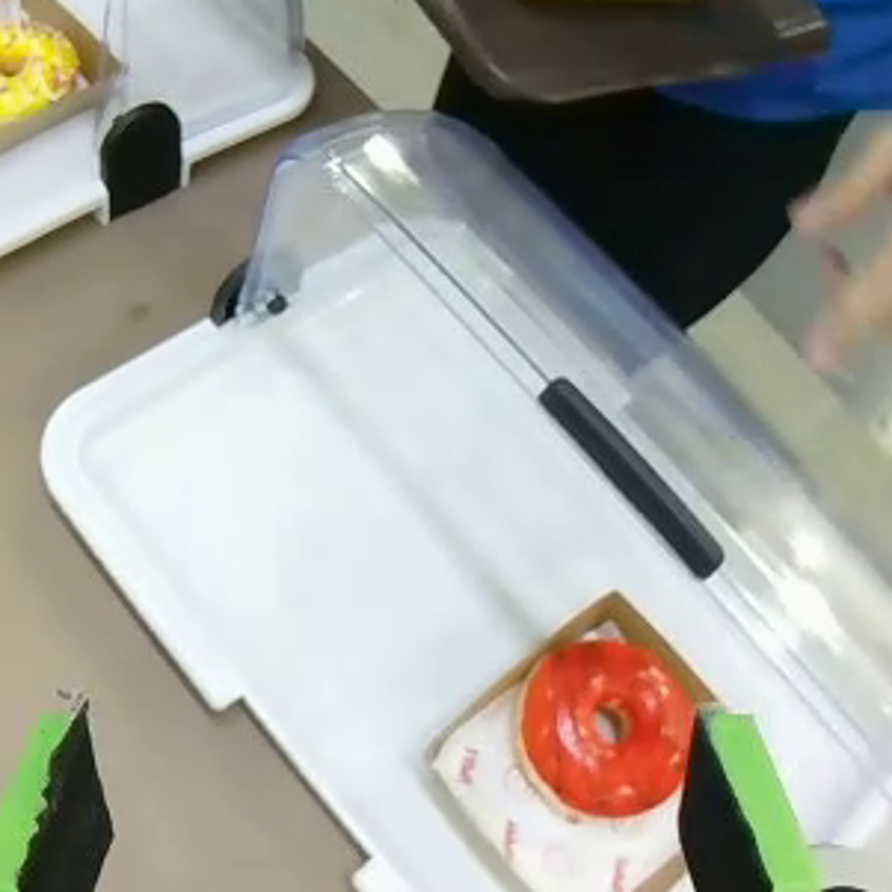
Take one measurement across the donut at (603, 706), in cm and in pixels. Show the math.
Physical size ≈ 8.8 cm
Edges: (606, 641), (606, 816)
Size in the image = 816 - 641 = 175 px
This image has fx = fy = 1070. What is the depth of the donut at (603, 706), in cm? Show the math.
Depth = focal length · physical size / size in the image = 1070 · 8.8 / 175 = 53.8 cm
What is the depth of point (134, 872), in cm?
46.9
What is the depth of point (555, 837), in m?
0.51
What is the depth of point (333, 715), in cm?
51.9
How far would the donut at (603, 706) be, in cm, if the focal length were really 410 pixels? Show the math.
Depth = focal length · physical size / size in the image = 410 · 8.8 / 175 = 20.6 cm
